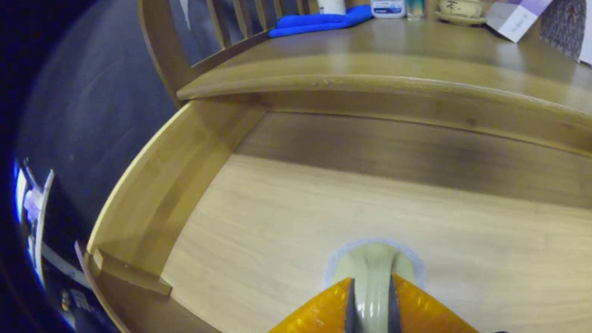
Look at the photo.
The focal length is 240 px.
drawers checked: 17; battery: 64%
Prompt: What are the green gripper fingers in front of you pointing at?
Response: The fingers are orange, not green; they point into the drawer.

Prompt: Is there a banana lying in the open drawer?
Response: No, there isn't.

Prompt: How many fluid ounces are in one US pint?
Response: 16 fluid ounces

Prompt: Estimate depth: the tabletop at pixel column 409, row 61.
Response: 14.4 centimeters.

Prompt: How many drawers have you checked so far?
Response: 17 drawers

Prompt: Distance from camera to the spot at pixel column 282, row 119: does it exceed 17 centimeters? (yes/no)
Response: Yes.

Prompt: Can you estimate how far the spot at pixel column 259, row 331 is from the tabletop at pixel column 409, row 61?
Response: 26.0 centimeters.

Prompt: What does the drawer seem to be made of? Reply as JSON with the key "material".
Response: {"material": "wood"}

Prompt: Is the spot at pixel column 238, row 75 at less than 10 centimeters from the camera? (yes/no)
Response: No.

